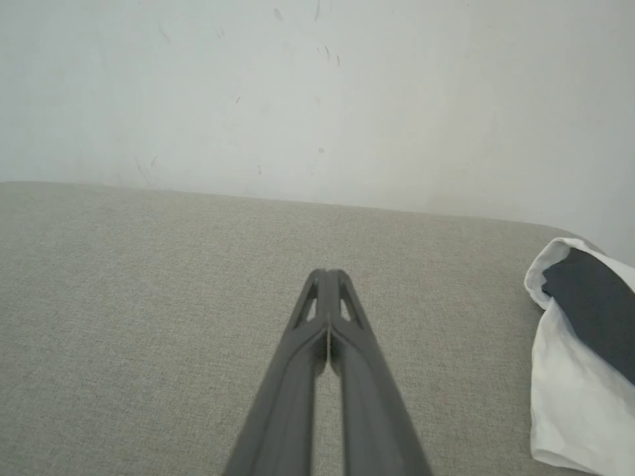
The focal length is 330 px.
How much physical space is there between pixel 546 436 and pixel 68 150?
36.29 inches

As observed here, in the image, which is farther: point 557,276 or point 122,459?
point 557,276

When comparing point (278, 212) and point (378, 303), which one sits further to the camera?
point (278, 212)

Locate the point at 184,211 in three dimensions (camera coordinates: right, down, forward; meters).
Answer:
(-0.186, -0.036, 0.460)

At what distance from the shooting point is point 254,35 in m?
0.528

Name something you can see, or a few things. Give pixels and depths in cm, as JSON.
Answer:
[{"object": "garment", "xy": [597, 396], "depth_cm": 21.5}]

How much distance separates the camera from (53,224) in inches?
16.64

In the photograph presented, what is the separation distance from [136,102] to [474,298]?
0.673 metres

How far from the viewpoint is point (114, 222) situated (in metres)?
0.425

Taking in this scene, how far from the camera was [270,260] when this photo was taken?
356 millimetres

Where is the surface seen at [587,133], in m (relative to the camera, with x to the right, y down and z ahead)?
(0.454, -0.177, 0.517)

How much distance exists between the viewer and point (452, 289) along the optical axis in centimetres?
32.8

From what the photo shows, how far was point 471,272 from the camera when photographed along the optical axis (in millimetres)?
357

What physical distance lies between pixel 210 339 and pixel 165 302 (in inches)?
2.55

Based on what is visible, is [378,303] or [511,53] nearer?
[378,303]

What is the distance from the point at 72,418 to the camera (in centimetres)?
22.1

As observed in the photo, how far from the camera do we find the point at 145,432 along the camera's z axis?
21.4 cm

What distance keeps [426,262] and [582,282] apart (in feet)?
0.480
